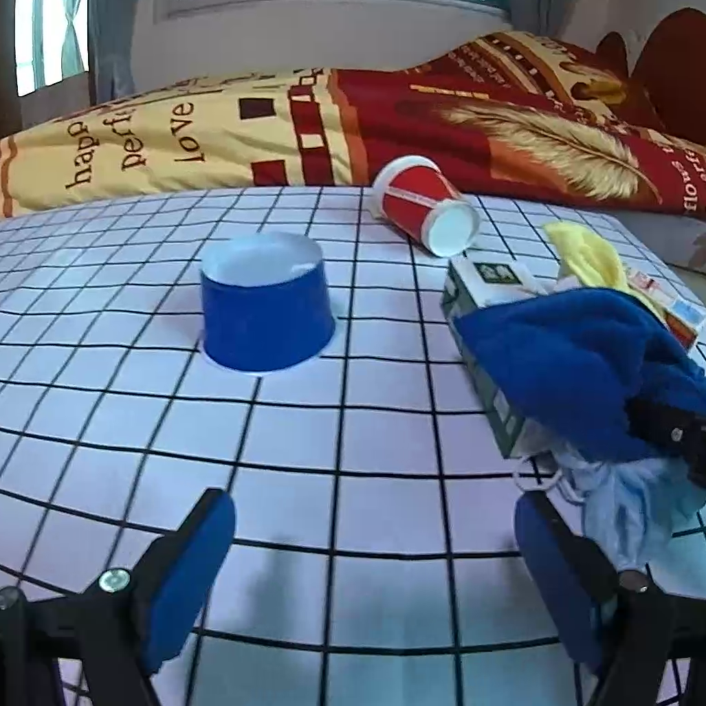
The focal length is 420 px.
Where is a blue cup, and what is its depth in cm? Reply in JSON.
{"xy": [262, 307], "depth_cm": 20.1}
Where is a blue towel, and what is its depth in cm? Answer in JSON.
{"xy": [575, 362], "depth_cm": 16.3}
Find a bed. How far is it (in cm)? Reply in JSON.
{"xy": [314, 122], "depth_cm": 44.1}
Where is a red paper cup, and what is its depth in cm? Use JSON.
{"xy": [427, 204], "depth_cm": 30.4}
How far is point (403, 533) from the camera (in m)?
0.159
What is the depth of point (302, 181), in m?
0.465
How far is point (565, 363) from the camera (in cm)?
16.4
